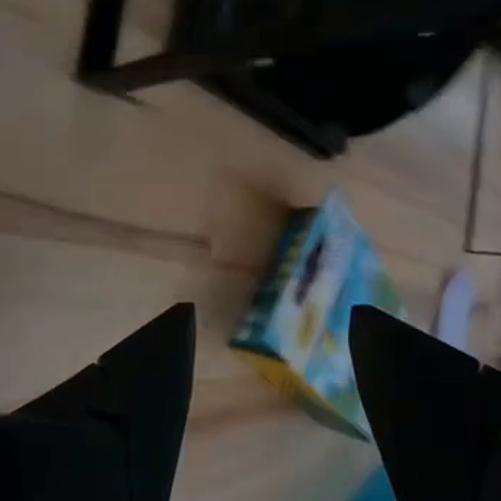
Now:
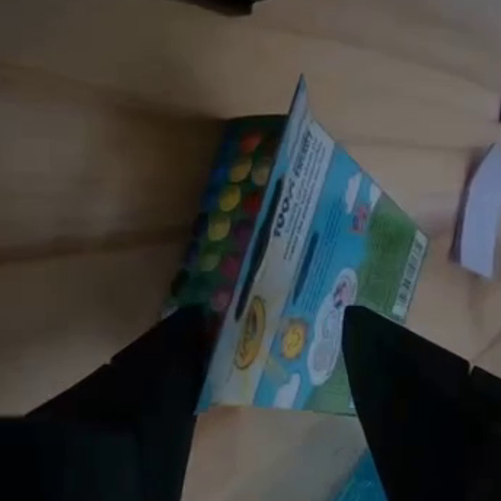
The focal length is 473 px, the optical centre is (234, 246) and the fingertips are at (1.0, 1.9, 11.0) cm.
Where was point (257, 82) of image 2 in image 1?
[319, 192]
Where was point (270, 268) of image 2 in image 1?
[318, 290]
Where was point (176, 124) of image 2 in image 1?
[271, 207]
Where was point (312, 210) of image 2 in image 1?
[345, 262]
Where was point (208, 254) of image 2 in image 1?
[280, 279]
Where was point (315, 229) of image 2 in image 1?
[347, 274]
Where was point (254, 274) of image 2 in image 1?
[307, 290]
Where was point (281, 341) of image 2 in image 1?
[323, 341]
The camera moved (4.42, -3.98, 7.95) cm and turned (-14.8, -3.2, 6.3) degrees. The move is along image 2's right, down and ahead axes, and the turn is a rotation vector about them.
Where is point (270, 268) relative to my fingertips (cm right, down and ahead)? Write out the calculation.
Same point in image 1: (318, 290)
Lens distortion: small
With the camera's turn undone = (318, 290) rotated by (14.8, 3.2, -6.3) degrees = (344, 156)
Shift in y = 156 - 268 = -112 px
Pixels from centre = 156 - 246 = -90 px
Depth = (focal length * move down - pixels from centre * move ahead) / shift = (473 * (-3.98) - (-90) * 7.95) / (-112) = (-1882.54 - (-715.5)) / (-112) = -1167.04 / (-112) = 10.4 cm
Right of the camera = (x - centre x) * depth / focal length = (270 - 234) * 10.4 / 473 = 0.8 cm
Down from the camera = (y - centre y) * depth / focal length = (268 - 246) * 10.4 / 473 = 0.5 cm
Offset = (right, down, depth) - fingertips = (0.8, 0.5, 10.4) - (1.0, 1.9, 11.0) = (-0.2, -1.4, -0.6) cm
Between the fingers? maybe
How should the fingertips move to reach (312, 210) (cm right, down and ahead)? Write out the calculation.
Same point in image 1: (345, 262)
Lens distortion: small
With the camera's turn undone = (345, 262) rotated by (14.8, 3.2, -6.3) degrees = (371, 123)
Shift in y = 123 - 210 = -87 px
Pixels from centre = 123 - 246 = -123 px
Depth = (focal length * move down - pixels from centre * move ahead) / shift = (473 * (-3.98) - (-123) * 7.95) / (-87) = (-1882.54 - (-977.85)) / (-87) = -904.69 / (-87) = 10.4 cm
Right of the camera = (x - centre x) * depth / focal length = (312 - 234) * 10.4 / 473 = 1.7 cm
Down from the camera = (y - centre y) * depth / focal length = (210 - 246) * 10.4 / 473 = -0.8 cm
Offset = (right, down, depth) - fingertips = (1.7, -0.8, 10.4) - (1.0, 1.9, 11.0) = (0.7, -2.7, -0.6) cm
Between the fingers? no
